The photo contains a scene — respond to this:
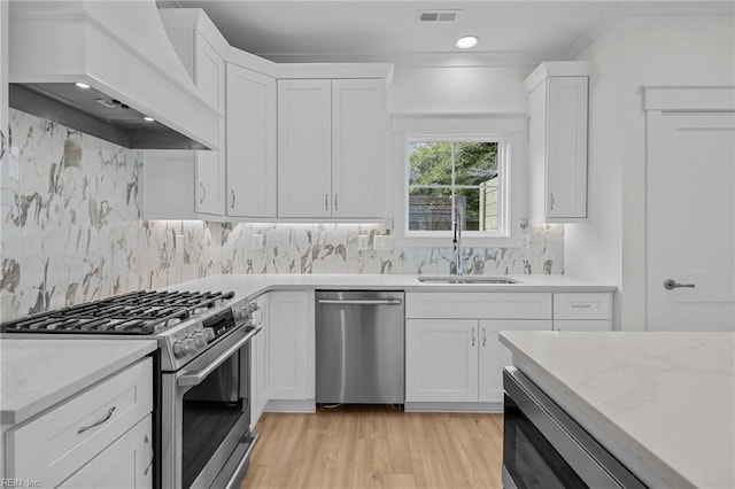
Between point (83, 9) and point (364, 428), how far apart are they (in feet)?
8.42

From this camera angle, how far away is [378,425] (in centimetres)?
299

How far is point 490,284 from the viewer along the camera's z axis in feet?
10.6

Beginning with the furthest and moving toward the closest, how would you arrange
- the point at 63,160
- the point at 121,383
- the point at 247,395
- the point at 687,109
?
the point at 687,109 → the point at 247,395 → the point at 63,160 → the point at 121,383

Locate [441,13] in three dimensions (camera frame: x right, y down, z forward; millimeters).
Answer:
(485, -1514, 3035)

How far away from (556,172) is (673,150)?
724 millimetres

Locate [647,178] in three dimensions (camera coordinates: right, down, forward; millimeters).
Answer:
(1810, -428, 3004)

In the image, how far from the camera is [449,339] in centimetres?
316

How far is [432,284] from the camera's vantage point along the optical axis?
3215mm

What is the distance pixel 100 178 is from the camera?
2.28m

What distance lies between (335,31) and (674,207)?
258 cm

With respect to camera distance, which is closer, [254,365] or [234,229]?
[254,365]

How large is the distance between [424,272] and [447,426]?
125 centimetres

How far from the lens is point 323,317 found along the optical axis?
3.15 meters

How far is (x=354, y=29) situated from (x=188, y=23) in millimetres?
1142

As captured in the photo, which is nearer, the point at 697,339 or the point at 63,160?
the point at 697,339

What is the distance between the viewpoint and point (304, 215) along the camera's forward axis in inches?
137

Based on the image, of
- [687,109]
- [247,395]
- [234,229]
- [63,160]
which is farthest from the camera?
[234,229]

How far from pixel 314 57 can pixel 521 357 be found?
3186mm

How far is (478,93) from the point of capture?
3.80m

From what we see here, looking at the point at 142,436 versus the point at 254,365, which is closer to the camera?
the point at 142,436

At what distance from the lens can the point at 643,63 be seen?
299cm

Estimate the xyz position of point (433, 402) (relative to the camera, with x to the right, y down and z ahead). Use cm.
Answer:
(46, 109, 321)
